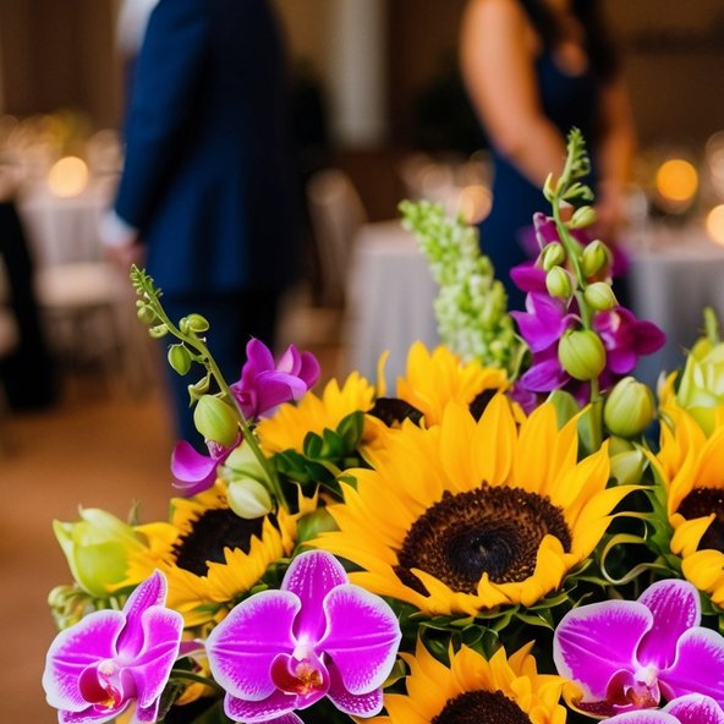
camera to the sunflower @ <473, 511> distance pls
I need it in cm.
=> ~141.3 cm
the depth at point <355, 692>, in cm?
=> ~136.1 cm
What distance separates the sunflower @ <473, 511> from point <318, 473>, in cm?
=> ~9.7 cm
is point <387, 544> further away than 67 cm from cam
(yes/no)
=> yes
